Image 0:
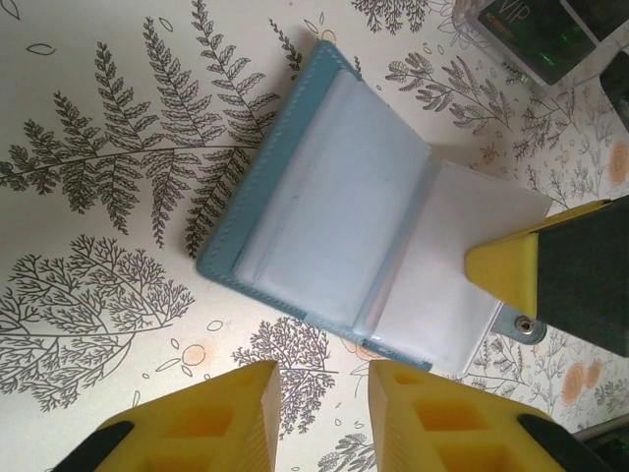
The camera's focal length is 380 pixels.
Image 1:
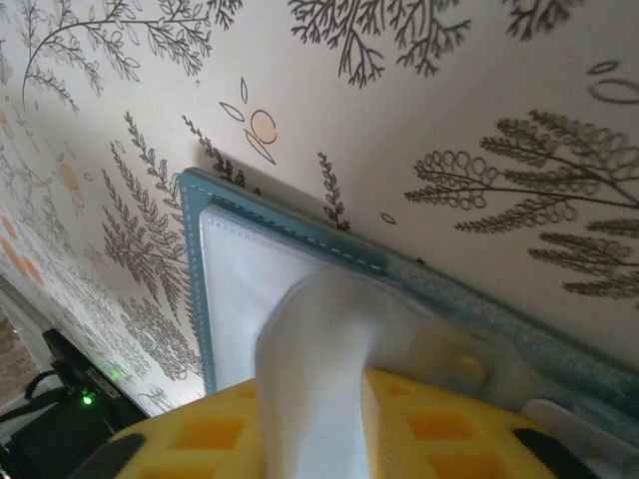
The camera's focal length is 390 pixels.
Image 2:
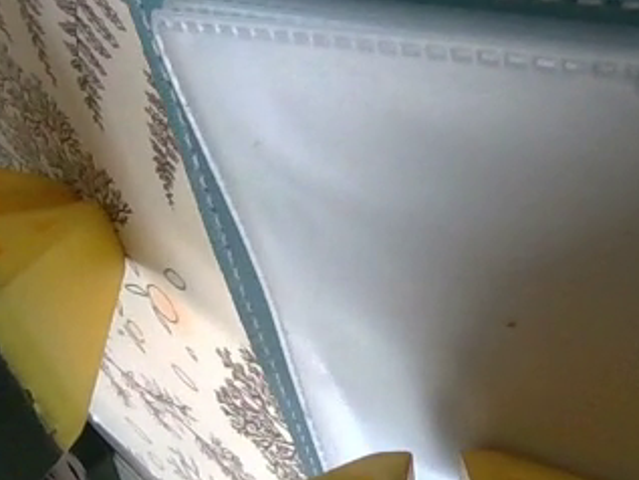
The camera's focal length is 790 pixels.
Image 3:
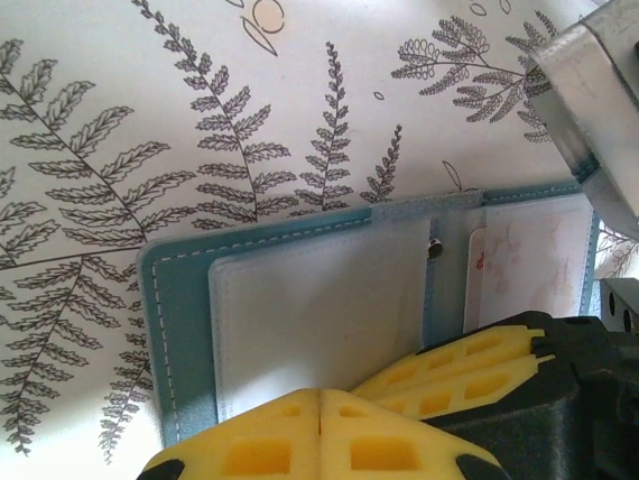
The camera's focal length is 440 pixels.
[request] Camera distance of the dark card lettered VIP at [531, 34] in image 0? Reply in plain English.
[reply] In camera coordinates, the dark card lettered VIP at [531, 34] in image 0 has a depth of 21.1 centimetres.
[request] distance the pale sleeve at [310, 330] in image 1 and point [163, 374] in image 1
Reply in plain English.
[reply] The real-world distance between the pale sleeve at [310, 330] in image 1 and point [163, 374] in image 1 is approximately 15.8 centimetres.
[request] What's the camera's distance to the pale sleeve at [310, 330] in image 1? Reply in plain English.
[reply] Relative to the camera, the pale sleeve at [310, 330] in image 1 sits at a depth of 9.4 centimetres.
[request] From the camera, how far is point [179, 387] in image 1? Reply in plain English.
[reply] The camera sees point [179, 387] in image 1 at a depth of 20.8 centimetres.
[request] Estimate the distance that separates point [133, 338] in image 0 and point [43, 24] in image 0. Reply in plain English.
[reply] Straight-line distance, point [133, 338] in image 0 to point [43, 24] in image 0: 10.5 centimetres.
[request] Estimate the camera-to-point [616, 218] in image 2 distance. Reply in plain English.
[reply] Point [616, 218] in image 2 has a depth from the camera of 5.5 centimetres.
